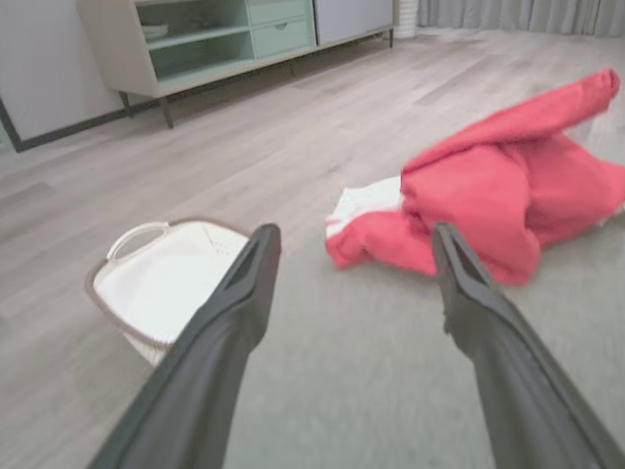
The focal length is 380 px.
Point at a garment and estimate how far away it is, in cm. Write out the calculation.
Position in the image: (507, 180)
Opposite edges: (456, 133), (531, 275)
Apparent span = sqrt((531 - 456)^2 + (275 - 133)^2) = 161 px
True span: about 11.4 cm
Distance = focal length * true span / apparent span = 380 * 11.4 / 161 = 26.9 cm
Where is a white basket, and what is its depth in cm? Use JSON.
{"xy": [150, 286], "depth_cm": 66.9}
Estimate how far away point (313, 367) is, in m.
0.21
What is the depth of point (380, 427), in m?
0.18
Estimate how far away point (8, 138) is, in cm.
146.2
